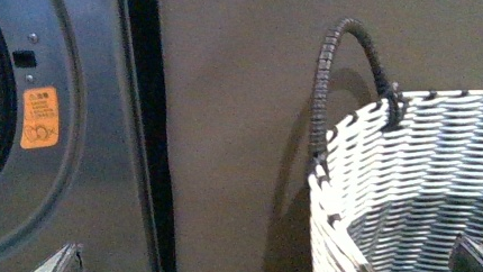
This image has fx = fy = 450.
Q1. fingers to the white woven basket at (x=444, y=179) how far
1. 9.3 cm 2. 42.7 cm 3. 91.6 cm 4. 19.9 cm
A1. 2

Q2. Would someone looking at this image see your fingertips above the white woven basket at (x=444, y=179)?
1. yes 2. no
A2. 2

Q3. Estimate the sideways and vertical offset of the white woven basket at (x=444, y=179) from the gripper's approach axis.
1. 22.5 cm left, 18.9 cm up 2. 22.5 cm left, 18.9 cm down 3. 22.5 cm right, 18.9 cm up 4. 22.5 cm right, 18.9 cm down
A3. 4

